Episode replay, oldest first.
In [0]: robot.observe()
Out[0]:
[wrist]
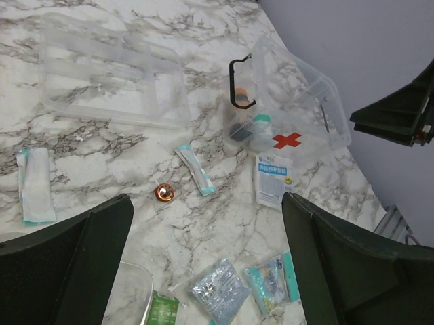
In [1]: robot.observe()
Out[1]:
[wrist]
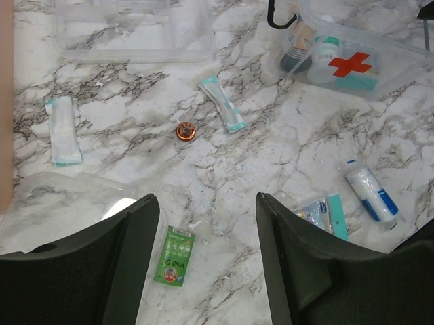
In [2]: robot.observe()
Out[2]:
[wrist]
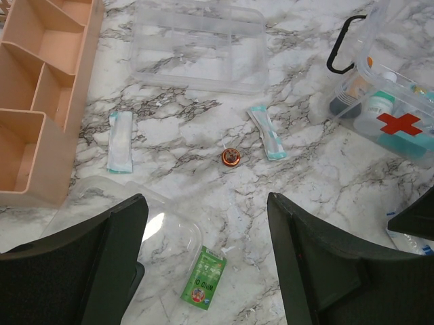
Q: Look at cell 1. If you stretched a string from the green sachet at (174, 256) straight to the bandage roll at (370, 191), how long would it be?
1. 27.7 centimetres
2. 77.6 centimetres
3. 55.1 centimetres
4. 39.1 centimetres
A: 1
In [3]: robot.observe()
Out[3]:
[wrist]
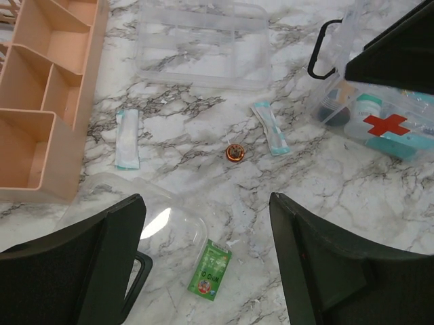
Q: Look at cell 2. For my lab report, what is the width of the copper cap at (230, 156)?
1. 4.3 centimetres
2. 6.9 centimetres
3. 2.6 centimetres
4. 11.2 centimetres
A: 3
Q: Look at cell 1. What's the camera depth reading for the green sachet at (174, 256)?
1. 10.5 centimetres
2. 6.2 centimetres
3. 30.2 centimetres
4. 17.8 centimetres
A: 3
